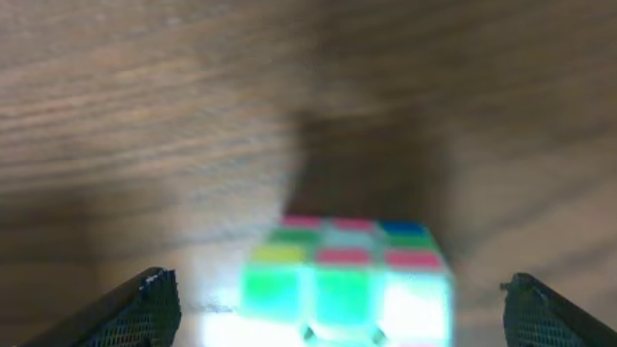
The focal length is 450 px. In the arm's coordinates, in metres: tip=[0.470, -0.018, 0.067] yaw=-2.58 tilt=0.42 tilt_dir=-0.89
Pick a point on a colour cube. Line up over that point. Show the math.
Colour cube: at (347, 287)
Spot straight below the gripper: (340, 273)
Error right in the picture ≈ 0.001 m
Error up in the picture ≈ -0.004 m
Picture right, in the arm's axes = (cos(yaw), sin(yaw)) = (cos(-2.58), sin(-2.58)) = (-0.846, -0.533)
Picture up, in the arm's axes = (-sin(yaw), cos(yaw)) = (0.533, -0.846)
Move = error right · picture right + error up · picture up = 0.001 · (-0.846, -0.533) + (-0.004) · (0.533, -0.846) = (-0.003, 0.003) m
Goal = tip + move = (0.470, -0.018) + (-0.003, 0.003) = (0.467, -0.015) m
Distance to move = √((-0.003)² + 0.003²) = 0.004 m
Lined up already (within 0.02 m)? 0.004 < 0.02, so yes
